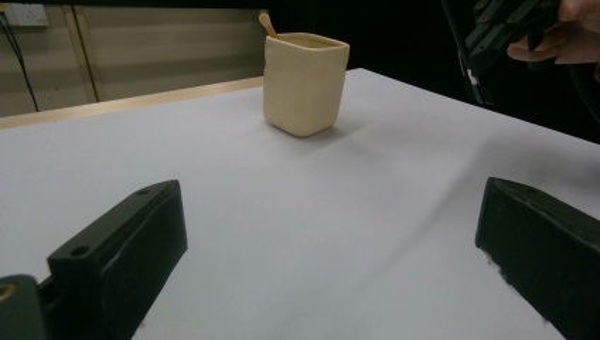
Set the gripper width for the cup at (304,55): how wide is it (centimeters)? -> approximately 9.8 centimeters
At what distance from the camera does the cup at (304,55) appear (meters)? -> approximately 0.329 meters
